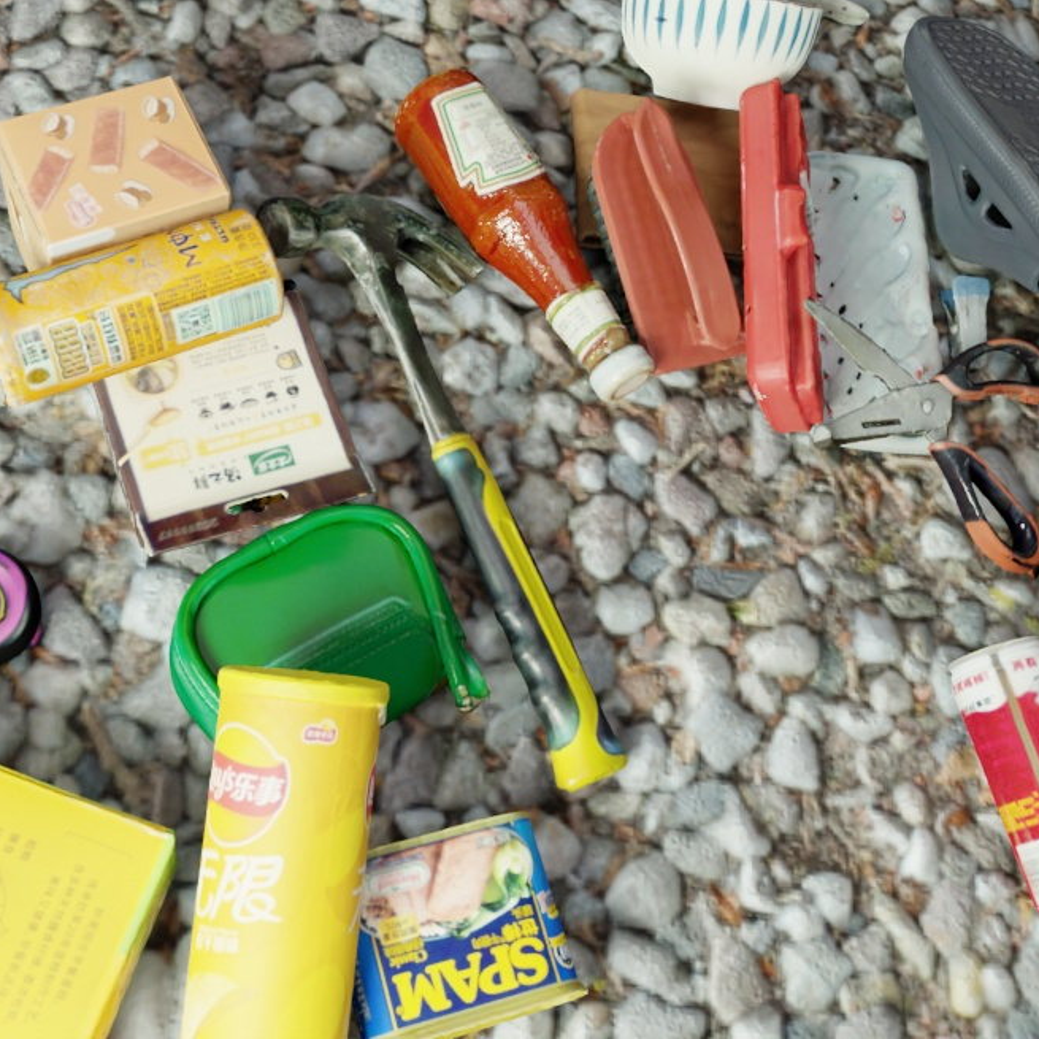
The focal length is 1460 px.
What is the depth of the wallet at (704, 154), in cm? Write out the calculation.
Edges: (574, 172), (739, 172)
True span ≈ 9.8 cm
Apparent span = 739 − 574 = 165 px
Distance from the camera = focal length × true span ÷ apparent span = 1460 × 9.8 ÷ 165 = 86.7 cm
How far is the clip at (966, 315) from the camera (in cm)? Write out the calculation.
Edges: (958, 274), (971, 348)
True span ≈ 4.4 cm
Apparent span = √((971 − 958)² + (348 − 274)²) = 75 px
Distance from the camera = focal length × true span ÷ apparent span = 1460 × 4.4 ÷ 75 = 85.7 cm
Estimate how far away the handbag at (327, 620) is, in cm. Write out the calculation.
Edges: (169, 668), (481, 668)
True span ≈ 14.6 cm
Apparent span = 481 − 169 = 312 px
Distance from the camera = focal length × true span ÷ apparent span = 1460 × 14.6 ÷ 312 = 68.3 cm
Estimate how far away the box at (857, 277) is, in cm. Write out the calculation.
Edges: (782, 87), (836, 443)
True span ≈ 20.4 cm
Apparent span = √((836 − 782)² + (443 − 87)²) = 360 px
Distance from the camera = focal length × true span ÷ apparent span = 1460 × 20.4 ÷ 360 = 82.7 cm
